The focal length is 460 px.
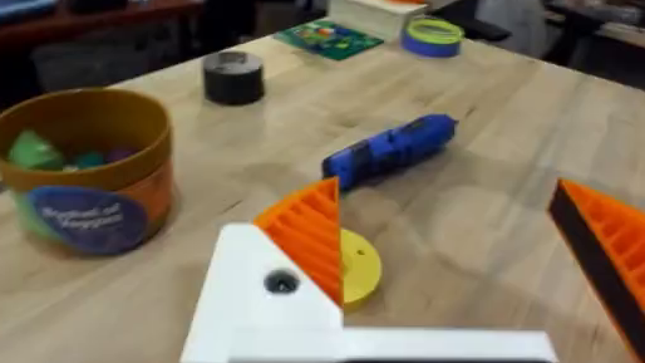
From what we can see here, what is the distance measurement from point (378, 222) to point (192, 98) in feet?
1.124

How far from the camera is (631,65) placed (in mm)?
1653

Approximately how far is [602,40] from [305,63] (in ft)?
4.765

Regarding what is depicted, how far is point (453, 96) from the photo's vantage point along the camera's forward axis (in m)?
0.733

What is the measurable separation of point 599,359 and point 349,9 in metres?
0.831

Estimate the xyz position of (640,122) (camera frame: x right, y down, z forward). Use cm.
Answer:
(50.9, -9.4, 70.9)

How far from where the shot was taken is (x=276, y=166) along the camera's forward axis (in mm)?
532

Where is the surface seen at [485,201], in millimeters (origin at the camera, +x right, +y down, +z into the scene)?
(184, 23, 510)

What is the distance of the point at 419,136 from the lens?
53.7 centimetres

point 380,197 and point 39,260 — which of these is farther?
point 380,197

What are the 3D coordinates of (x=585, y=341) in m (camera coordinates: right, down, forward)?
(0.216, 0.131, 0.371)

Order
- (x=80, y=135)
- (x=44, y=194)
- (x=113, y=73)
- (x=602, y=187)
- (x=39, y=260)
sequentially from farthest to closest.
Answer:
(x=113, y=73) > (x=602, y=187) > (x=80, y=135) > (x=39, y=260) > (x=44, y=194)

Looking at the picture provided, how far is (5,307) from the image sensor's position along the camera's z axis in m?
0.355

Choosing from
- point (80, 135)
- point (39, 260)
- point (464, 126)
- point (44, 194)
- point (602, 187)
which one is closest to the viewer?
point (44, 194)

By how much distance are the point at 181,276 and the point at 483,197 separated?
1.094ft

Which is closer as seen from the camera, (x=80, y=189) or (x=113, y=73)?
(x=80, y=189)

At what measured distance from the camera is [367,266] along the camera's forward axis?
39.6 cm

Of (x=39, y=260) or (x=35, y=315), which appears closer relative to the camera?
(x=35, y=315)

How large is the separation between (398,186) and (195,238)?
0.749 feet

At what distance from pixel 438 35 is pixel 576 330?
0.649m

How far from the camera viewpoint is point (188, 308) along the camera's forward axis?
14.42 inches

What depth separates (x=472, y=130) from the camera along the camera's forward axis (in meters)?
0.643

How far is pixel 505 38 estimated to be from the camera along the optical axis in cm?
137.2
